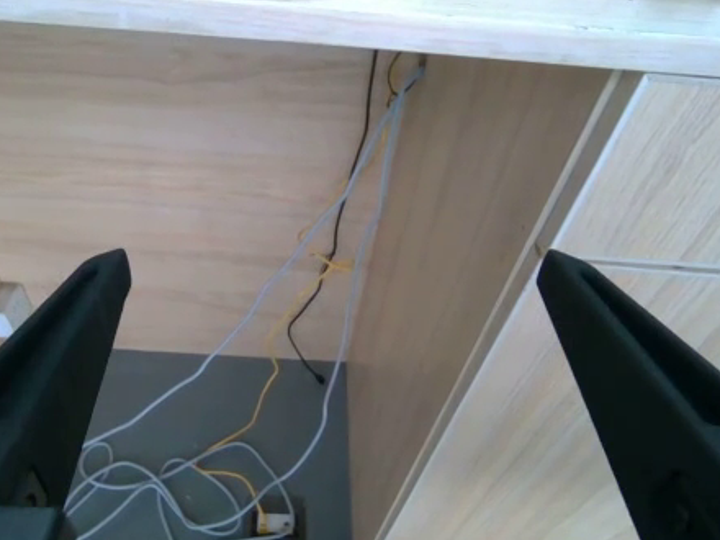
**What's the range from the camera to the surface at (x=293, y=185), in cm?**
91.9 cm or so.

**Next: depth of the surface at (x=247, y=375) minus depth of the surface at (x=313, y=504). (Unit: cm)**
Estimated 15.9 cm.

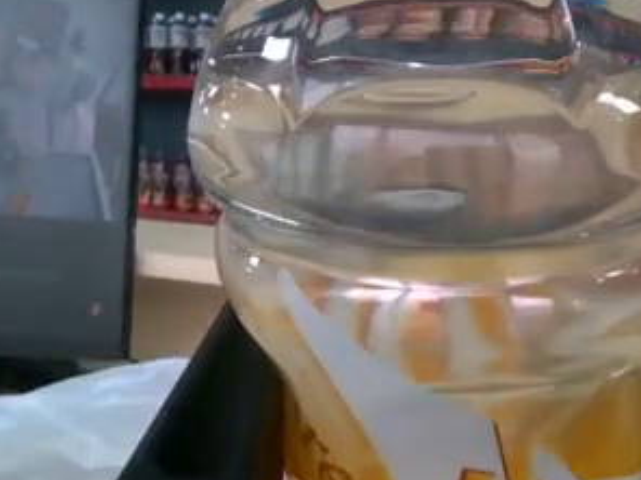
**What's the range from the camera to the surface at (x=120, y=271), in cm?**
52.3 cm or so.

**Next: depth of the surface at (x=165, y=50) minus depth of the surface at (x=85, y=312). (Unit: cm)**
Estimated 145.6 cm.

